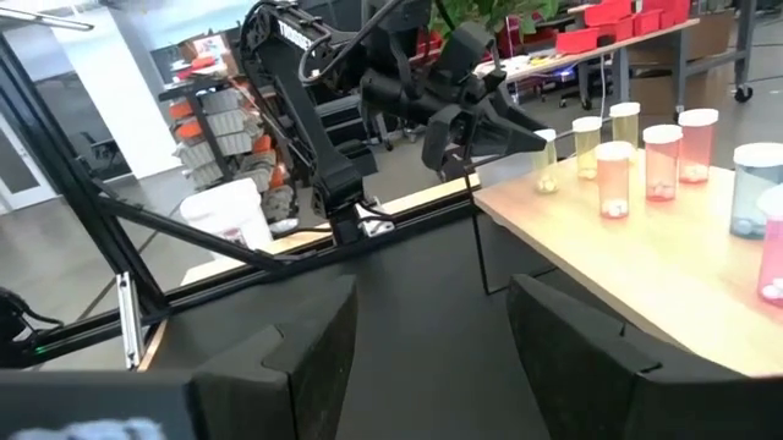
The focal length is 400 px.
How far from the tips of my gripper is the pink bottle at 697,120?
It measures 355 millimeters.

